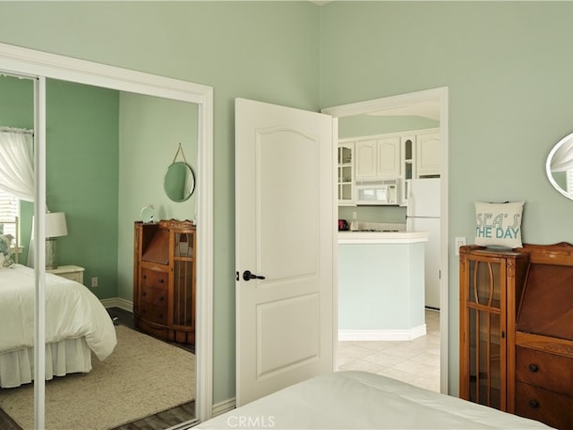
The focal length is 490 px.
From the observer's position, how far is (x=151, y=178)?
114 inches

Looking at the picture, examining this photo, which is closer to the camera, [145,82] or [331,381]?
[331,381]

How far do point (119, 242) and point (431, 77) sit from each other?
88.0 inches

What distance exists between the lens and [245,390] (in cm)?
317

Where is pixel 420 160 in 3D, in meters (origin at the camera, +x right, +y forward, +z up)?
(1.84, 6.76, 0.75)

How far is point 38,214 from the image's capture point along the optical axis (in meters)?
2.43

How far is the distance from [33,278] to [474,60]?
2804 mm

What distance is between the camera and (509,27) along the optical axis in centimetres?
289

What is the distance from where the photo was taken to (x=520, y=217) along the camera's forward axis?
2789 mm

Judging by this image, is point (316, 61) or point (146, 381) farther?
point (316, 61)

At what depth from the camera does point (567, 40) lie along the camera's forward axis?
2.68 m

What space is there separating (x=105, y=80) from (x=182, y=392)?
1919mm

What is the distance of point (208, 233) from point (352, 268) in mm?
2355

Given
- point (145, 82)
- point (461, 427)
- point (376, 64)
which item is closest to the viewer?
point (461, 427)

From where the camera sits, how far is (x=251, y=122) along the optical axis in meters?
3.19

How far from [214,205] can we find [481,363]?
1.86m

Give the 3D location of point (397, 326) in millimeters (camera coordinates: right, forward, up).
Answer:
(1161, 5125, -1172)

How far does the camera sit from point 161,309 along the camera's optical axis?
2984 millimetres

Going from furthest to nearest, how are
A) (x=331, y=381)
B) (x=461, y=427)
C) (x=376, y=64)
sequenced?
(x=376, y=64), (x=331, y=381), (x=461, y=427)

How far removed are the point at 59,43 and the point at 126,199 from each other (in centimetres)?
87

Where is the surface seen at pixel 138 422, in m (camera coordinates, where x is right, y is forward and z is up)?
(-0.86, 2.84, -1.21)

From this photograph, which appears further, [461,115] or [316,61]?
[316,61]

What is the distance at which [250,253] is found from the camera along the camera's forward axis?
3197 mm
